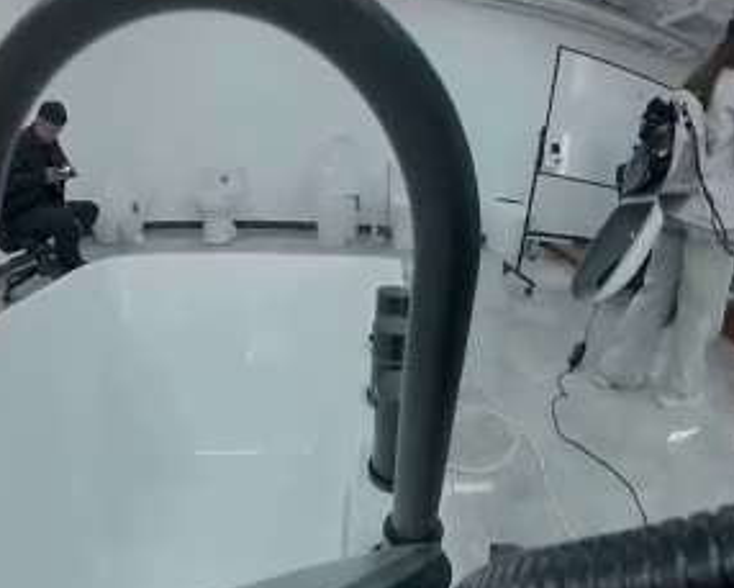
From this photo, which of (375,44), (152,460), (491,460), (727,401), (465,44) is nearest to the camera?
(375,44)

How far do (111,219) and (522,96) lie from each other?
163.81 inches

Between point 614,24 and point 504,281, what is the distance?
3.06m

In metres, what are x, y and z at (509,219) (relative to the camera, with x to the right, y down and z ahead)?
(1.407, -0.792, 3.767)

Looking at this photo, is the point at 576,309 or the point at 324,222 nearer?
the point at 576,309

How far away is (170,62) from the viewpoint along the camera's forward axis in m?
3.65

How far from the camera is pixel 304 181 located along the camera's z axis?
406.6cm

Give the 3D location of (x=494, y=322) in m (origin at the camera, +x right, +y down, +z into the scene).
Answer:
(0.720, 0.151, 2.132)

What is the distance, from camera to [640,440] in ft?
3.65

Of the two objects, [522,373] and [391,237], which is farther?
[391,237]

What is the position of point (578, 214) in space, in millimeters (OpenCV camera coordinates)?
(2324, -977, 3958)

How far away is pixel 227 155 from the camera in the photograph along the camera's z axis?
3.96 meters

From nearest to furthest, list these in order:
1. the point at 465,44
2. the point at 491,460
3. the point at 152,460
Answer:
the point at 152,460
the point at 491,460
the point at 465,44

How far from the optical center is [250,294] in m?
0.95

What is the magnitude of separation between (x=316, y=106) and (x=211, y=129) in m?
1.06

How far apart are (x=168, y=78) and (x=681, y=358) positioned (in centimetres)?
476.5

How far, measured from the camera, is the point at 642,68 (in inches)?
136.49

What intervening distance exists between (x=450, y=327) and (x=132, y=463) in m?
0.94

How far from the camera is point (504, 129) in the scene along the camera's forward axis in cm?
381.9

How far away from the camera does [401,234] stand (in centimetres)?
370.8

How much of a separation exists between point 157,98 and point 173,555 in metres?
4.32

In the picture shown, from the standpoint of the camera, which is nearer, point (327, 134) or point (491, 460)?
point (491, 460)

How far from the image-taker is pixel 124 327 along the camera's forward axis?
2.992 ft
